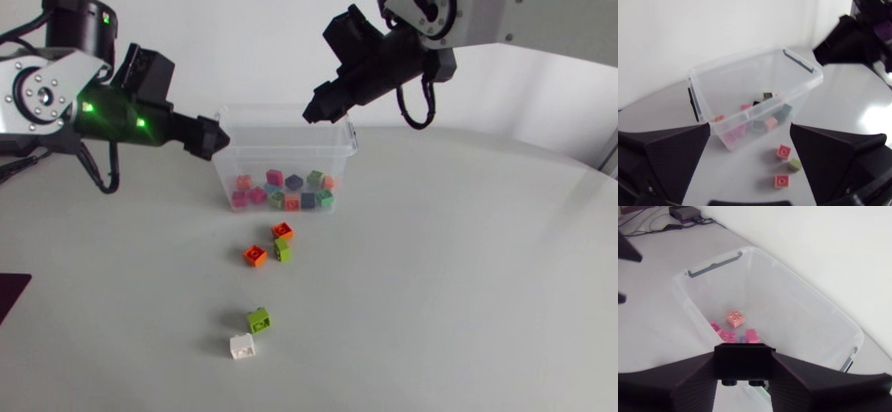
Looking at this photo, is the open container at [797, 302] or the small dark brick at [745, 362] farther from where the picture was taken?
Answer: open container
Where along the depth axis is point [776, 343], counting from the camera in inches? No need to be exact. Number only.
Answer: 16
What's the camera depth reading for point [740, 211] in inches? No need to be exact. Number only.
Answer: 26
Estimate the distance from the camera to point [861, 243]. Give it in inches. No need to be exact. Number only.
Answer: 15
Is point [800, 323] more in the foreground than point [764, 341]?
Answer: Yes
Give me the depth of point [831, 252]. Give it in inches. No need to be exact. Number only.
Answer: 19
